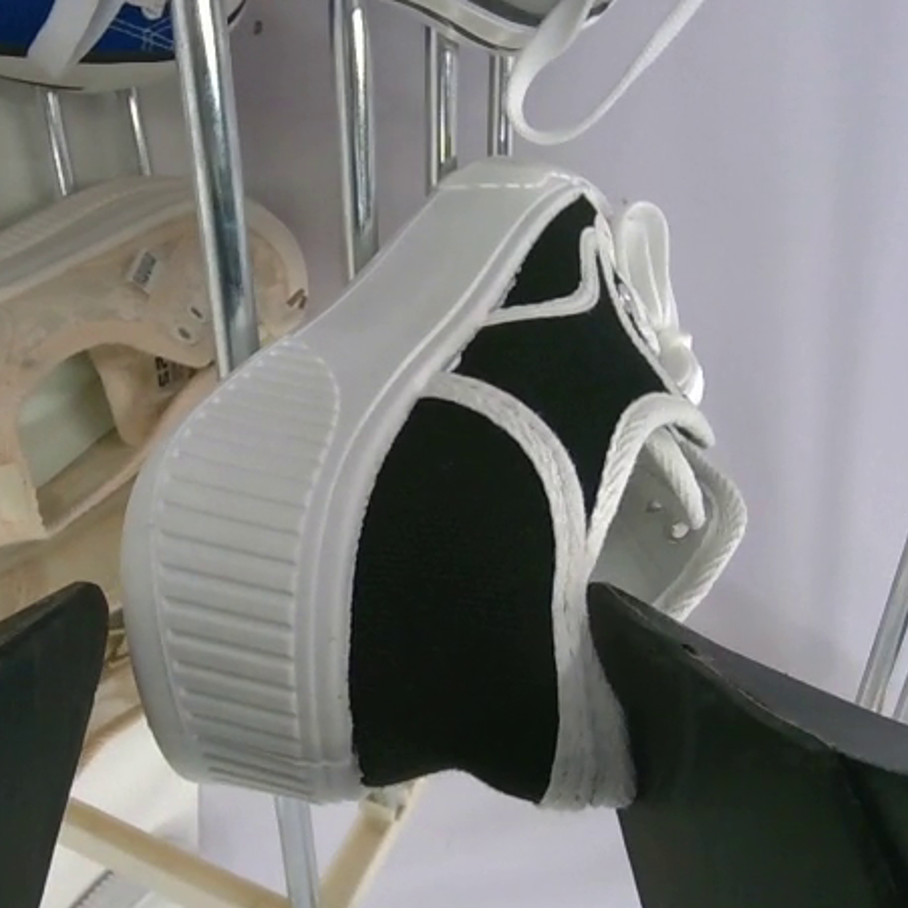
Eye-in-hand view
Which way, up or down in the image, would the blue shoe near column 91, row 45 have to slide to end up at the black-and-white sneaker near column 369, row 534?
Down
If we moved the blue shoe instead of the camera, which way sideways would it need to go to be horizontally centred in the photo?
Right
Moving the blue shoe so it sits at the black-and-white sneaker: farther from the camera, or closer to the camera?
Closer
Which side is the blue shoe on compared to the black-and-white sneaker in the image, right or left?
Left
